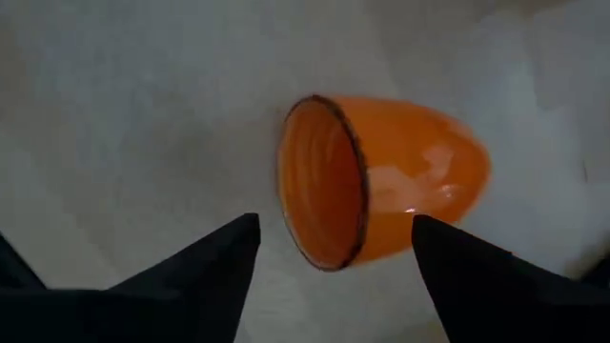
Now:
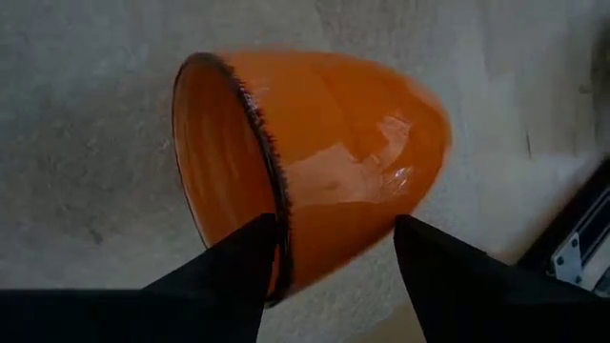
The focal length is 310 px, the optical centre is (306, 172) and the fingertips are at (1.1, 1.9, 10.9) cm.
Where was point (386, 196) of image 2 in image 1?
[434, 205]
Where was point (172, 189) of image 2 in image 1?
[268, 192]
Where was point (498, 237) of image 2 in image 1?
[554, 260]
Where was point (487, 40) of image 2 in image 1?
[537, 82]
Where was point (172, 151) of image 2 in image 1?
[274, 164]
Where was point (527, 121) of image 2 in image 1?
[583, 152]
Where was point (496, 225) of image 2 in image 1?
[550, 247]
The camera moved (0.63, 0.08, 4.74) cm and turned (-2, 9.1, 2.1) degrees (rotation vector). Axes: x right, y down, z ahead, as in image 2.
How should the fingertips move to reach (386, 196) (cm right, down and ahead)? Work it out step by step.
Match in image 1: (434, 205)
Lens distortion: small
With the camera's turn undone = (434, 205) rotated by (2, -9.1, -2.1) degrees = (380, 189)
Shift in y = 189 - 196 = -7 px, too small to triangulate
Estimated depth ~ 9.5 cm
Right of the camera = (x - centre x) * depth / focal length = (386 - 306) * 9.5 / 310 = 2.5 cm
Down from the camera = (y - centre y) * depth / focal length = (196 - 172) * 9.5 / 310 = 0.7 cm
Offset = (right, down, depth) - fingertips = (2.5, 0.7, 9.5) - (1.1, 1.9, 10.9) = (1.4, -1.2, -1.4) cm
Between the fingers? maybe
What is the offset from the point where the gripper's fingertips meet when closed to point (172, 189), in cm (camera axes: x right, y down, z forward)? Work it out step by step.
Match in image 1: (268, 192)
Lens distortion: small
With the camera's turn undone = (268, 192) rotated by (2, -9.1, -2.1) degrees = (217, 184)
Shift in x = 217 - 172 = 45 px
Pixels from centre = 217 - 306 = -89 px
Depth = (focal length * move right - pixels from centre * move ahead) / shift = (310 * 0.63 - (-89) * 4.74) / 45 = (195.3 - (-421.86)) / 45 = 617.16 / 45 = 13.7 cm
Right of the camera = (x - centre x) * depth / focal length = (172 - 306) * 13.7 / 310 = -5.9 cm
Down from the camera = (y - centre y) * depth / focal length = (189 - 172) * 13.7 / 310 = 0.8 cm
Offset = (right, down, depth) - fingertips = (-5.9, 0.8, 13.7) - (1.1, 1.9, 10.9) = (-7.0, -1.1, 2.8) cm
Between the fingers? no
